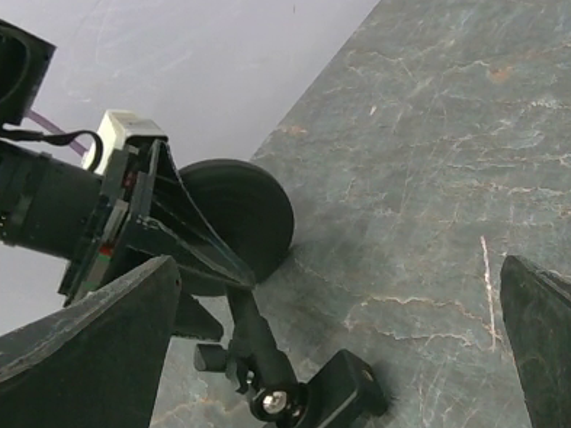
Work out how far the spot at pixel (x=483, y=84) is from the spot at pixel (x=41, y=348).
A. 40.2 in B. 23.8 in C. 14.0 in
C
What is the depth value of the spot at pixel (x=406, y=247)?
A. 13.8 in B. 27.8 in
A
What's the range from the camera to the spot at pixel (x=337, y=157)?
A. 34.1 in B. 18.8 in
B
